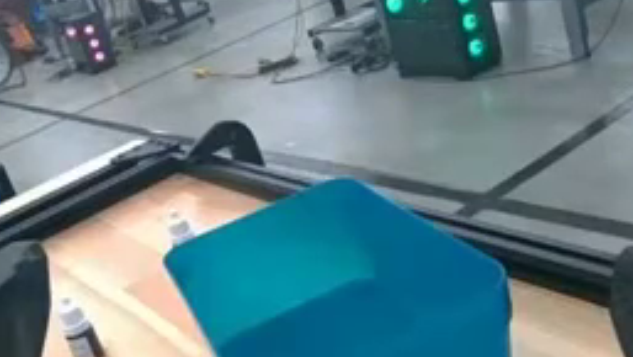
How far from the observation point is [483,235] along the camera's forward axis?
19.20 inches

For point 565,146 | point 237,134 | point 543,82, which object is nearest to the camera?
point 237,134

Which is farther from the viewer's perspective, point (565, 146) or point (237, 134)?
point (565, 146)

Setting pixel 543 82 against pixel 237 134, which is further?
pixel 543 82

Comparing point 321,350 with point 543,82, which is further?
point 543,82

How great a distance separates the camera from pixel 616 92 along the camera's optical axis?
2.86 m

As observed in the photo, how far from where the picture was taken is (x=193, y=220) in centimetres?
69.3

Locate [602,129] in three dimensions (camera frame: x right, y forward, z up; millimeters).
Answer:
(912, 2636, 160)

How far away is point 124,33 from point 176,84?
0.64 meters

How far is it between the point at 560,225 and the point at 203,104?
90.50 inches

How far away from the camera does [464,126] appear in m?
2.97

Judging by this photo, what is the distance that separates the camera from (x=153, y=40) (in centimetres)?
475.5

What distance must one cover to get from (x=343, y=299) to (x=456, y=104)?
2.79 metres

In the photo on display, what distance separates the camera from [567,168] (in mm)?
2456

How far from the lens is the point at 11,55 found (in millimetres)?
4437

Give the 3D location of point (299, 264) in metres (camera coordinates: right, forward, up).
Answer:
(-0.012, 0.515, -0.055)

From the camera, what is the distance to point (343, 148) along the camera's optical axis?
3.12 m

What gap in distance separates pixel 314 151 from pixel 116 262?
2.55m

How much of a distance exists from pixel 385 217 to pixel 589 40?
3175mm

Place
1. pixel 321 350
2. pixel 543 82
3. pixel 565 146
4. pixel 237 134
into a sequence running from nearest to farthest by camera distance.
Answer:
1. pixel 321 350
2. pixel 237 134
3. pixel 565 146
4. pixel 543 82

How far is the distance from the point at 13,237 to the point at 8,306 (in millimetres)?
700

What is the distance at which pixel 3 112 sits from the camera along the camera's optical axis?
14.144 ft

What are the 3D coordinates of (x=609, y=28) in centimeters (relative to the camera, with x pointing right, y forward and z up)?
(125.8, 353.4, 65.2)
